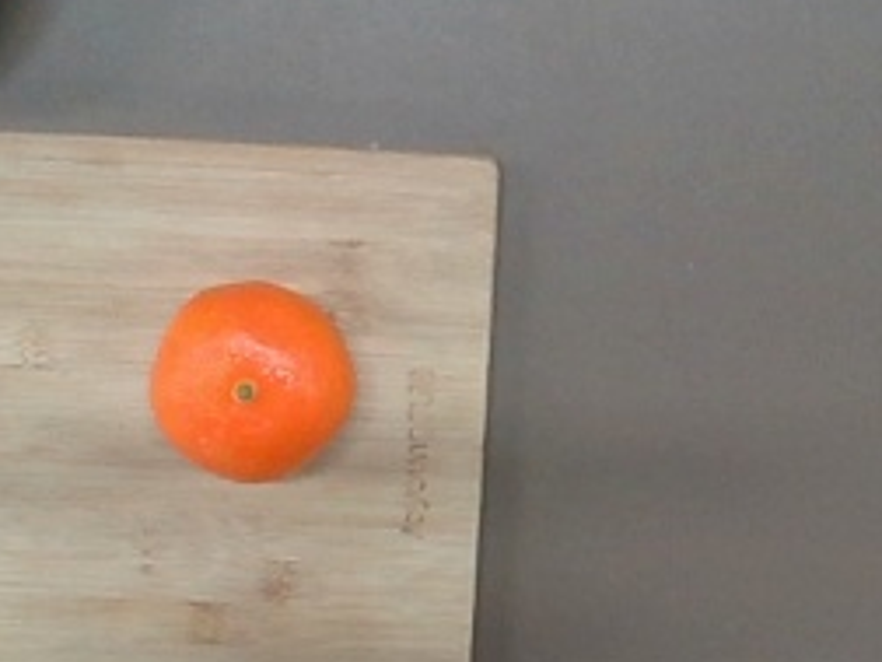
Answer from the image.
the orange at (253, 383) aperture needed: 3 in.
